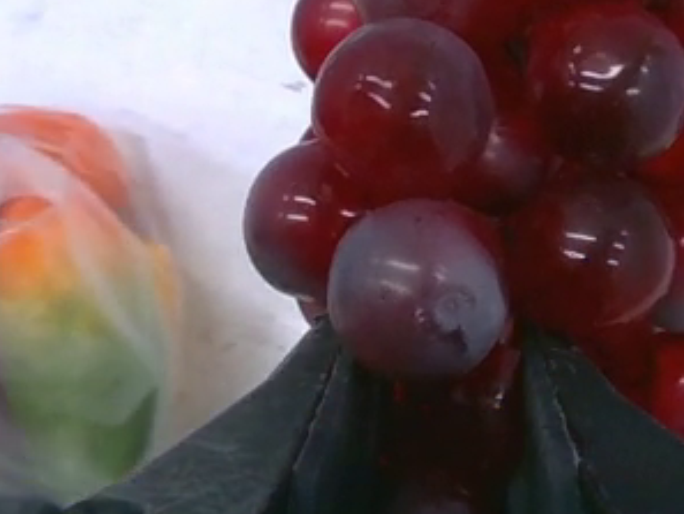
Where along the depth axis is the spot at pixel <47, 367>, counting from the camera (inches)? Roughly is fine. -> approximately 14 inches
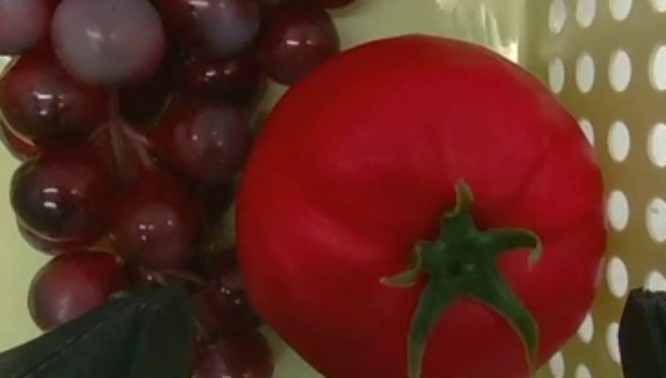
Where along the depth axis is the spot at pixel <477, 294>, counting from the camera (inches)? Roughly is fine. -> approximately 6 inches
